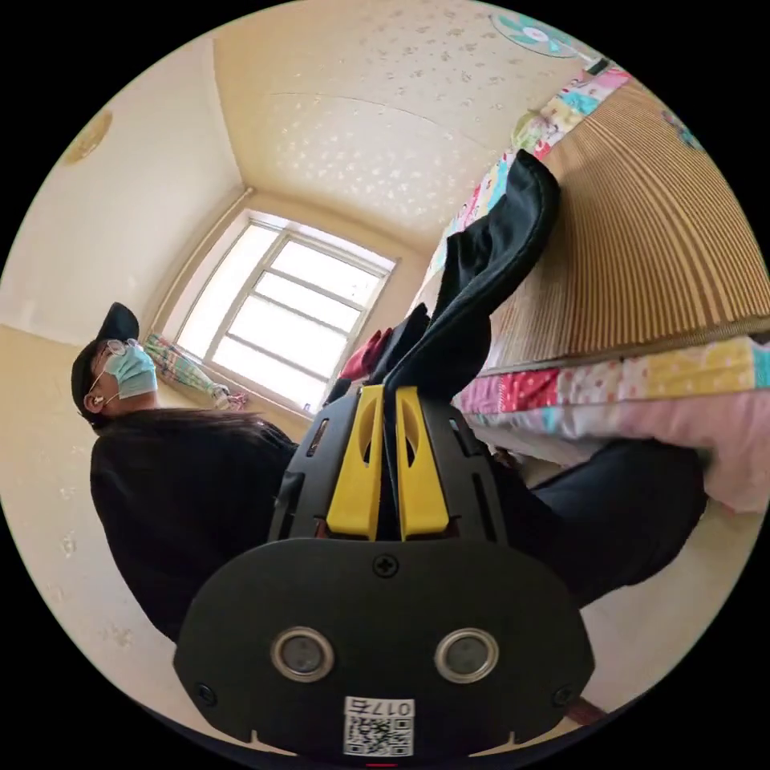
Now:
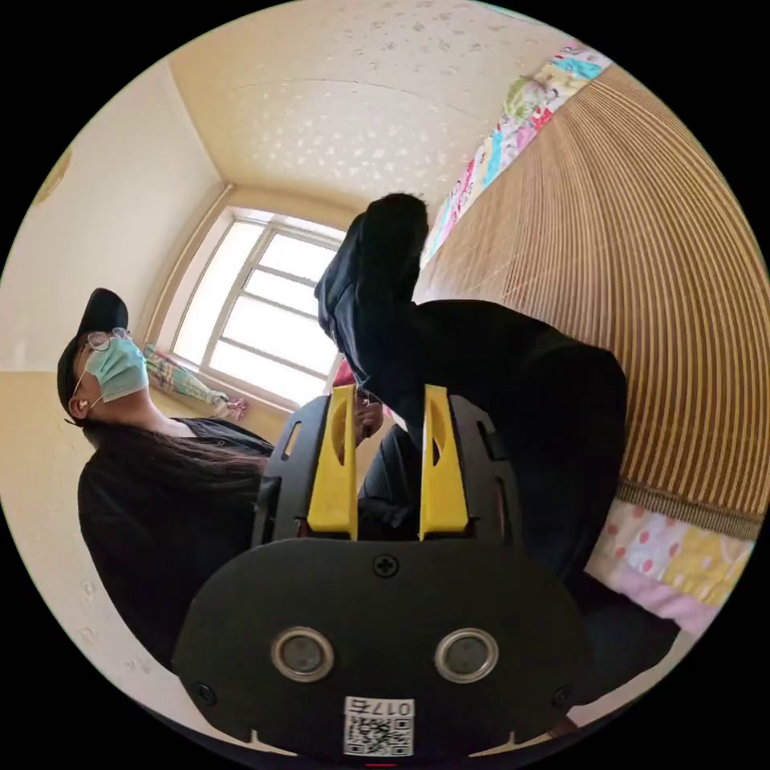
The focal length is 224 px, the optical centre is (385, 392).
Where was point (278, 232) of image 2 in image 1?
[292, 239]
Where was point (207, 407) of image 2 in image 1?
[208, 398]
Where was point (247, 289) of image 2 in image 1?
[257, 289]
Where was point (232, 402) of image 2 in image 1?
[233, 395]
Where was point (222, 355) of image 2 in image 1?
[227, 351]
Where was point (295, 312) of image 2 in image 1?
[302, 315]
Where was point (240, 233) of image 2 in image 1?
[254, 236]
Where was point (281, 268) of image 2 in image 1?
[291, 273]
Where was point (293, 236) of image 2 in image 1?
[305, 244]
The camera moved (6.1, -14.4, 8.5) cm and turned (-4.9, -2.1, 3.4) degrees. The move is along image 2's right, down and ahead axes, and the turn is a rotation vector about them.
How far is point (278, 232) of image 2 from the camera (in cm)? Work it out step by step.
Same point in image 1: (292, 239)
Lens distortion: too large to triangulate
Depth ≈ 213.2 cm
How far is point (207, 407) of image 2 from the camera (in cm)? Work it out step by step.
Same point in image 1: (208, 398)
Lens distortion: too large to triangulate
Depth ≈ 188.3 cm
